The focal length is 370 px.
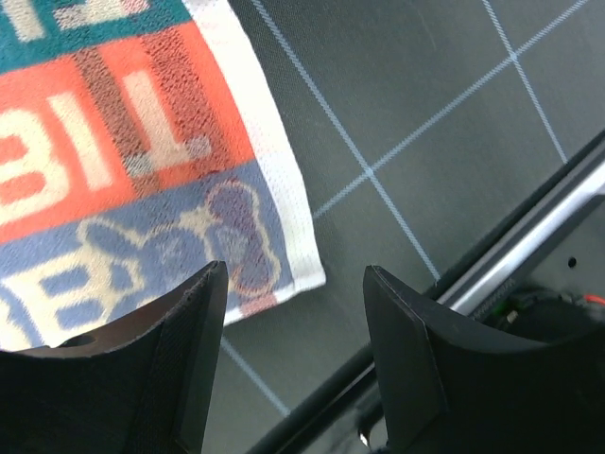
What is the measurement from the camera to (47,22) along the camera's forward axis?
14.0 centimetres

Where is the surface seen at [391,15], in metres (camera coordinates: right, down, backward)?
(0.042, -0.102, -0.176)

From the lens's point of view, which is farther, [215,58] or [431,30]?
[431,30]

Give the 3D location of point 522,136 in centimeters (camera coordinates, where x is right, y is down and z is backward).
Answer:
(12.0, -5.1, -20.2)

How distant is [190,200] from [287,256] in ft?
0.17

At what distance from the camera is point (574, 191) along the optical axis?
0.21 metres

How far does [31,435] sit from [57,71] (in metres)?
0.14

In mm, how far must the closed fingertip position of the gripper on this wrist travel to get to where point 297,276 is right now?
26

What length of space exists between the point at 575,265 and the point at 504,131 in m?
0.09

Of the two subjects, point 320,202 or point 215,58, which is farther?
point 320,202

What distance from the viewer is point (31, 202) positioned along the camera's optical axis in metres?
0.14

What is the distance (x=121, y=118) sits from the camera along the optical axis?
0.492ft

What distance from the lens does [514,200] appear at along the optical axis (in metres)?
0.21

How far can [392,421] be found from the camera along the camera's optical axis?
107 millimetres

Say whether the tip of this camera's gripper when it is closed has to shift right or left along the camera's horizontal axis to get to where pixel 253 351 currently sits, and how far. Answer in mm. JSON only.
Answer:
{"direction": "left", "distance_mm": 20}

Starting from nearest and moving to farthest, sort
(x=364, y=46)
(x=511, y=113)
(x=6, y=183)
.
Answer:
(x=6, y=183), (x=364, y=46), (x=511, y=113)

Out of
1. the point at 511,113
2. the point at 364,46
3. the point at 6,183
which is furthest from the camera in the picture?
the point at 511,113

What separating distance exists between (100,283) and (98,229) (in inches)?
0.89

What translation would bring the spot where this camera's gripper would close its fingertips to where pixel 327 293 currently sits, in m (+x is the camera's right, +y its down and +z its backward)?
(0.015, 0.013, -0.032)

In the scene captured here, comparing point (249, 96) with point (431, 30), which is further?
point (431, 30)

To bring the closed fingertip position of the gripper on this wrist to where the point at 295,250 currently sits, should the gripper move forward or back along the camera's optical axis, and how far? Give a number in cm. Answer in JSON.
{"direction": "forward", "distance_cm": 2.4}

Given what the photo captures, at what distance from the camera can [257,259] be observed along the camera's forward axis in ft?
0.56

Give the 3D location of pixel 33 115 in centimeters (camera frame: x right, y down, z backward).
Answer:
(-10.4, -4.4, -14.2)

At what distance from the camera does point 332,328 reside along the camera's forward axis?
18.4 cm

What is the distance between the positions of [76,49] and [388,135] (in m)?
0.14

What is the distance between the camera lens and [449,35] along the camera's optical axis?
0.18m
